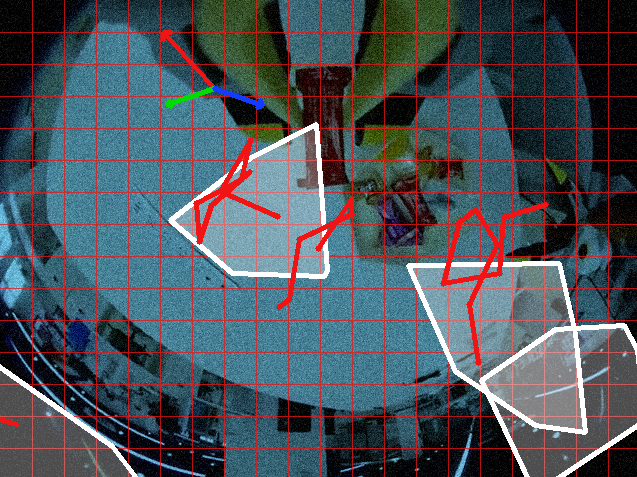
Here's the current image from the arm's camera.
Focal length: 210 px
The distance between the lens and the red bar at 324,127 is 11.6 centimeters.
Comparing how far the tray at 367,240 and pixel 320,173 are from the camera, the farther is the tray at 367,240.
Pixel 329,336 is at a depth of 47.9 centimeters.
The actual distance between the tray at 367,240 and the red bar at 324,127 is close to 21.8 centimeters.
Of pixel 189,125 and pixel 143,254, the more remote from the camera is pixel 143,254.
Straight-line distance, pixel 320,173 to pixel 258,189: 16.4 centimeters.
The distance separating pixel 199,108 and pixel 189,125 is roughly 2.8 centimeters.
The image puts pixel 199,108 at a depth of 20.5 centimeters.
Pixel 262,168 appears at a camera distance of 25.9 centimeters.
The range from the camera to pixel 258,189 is 27.5 centimeters.
